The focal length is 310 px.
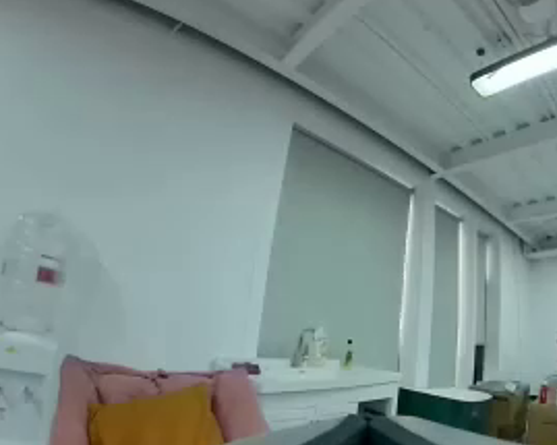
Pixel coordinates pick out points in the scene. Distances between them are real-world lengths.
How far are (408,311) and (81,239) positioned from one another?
100.61 inches

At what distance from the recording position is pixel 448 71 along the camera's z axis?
198.9 cm

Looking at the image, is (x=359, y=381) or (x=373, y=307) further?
(x=373, y=307)

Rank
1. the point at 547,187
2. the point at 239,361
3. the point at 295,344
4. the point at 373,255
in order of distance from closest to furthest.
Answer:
1. the point at 239,361
2. the point at 295,344
3. the point at 373,255
4. the point at 547,187

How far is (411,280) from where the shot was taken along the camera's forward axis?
2.735m

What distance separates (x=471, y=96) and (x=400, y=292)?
1.834m

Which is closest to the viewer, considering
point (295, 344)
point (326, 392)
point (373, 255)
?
point (326, 392)

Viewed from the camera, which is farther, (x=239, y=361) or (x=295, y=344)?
(x=295, y=344)

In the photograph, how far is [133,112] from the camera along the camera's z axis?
1.752 m

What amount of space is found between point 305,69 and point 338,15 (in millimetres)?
579

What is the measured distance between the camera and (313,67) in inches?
87.73

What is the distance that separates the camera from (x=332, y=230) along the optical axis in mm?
2405

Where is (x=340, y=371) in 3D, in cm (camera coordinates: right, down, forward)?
(38.1, 99.5, 190.8)

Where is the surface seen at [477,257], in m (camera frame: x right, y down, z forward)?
(2.496, 0.408, 3.408)

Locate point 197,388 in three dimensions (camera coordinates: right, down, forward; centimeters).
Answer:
(-28.3, 52.4, 95.1)

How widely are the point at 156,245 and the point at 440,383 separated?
298.5 cm

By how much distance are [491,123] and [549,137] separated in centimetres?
52.9

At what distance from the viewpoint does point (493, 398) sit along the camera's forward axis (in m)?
2.003

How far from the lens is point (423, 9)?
1.609 m

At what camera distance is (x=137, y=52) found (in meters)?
1.819

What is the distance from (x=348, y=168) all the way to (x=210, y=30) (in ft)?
4.879

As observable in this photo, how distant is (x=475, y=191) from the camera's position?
3184 millimetres

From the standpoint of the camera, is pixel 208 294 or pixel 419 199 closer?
pixel 208 294
